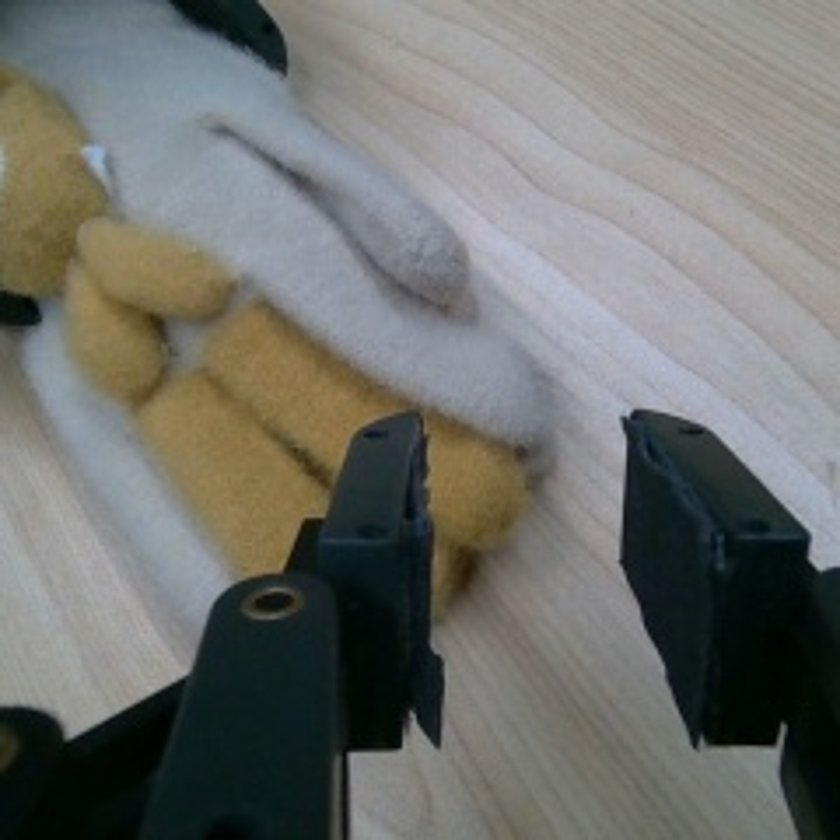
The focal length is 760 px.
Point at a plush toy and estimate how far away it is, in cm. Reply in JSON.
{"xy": [246, 274], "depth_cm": 14.8}
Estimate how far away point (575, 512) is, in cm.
15.4
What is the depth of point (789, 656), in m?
0.07
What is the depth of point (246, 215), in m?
0.15
